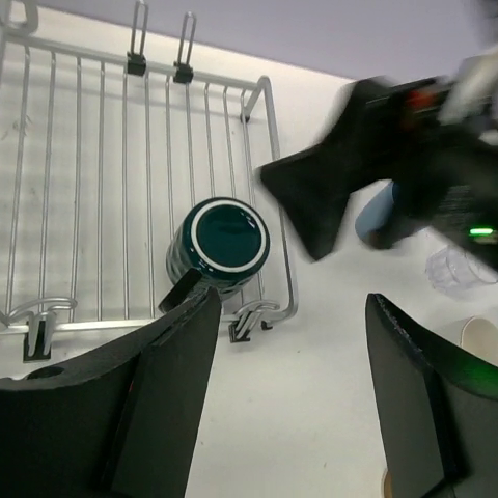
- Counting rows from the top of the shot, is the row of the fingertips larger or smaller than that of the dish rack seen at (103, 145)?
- larger
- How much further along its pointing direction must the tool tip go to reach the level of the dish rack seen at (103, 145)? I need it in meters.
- 0.315 m
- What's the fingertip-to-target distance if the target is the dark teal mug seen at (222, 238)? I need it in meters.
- 0.230 m
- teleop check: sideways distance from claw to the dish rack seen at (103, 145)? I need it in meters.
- 0.240 m to the left
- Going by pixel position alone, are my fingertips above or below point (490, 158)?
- below
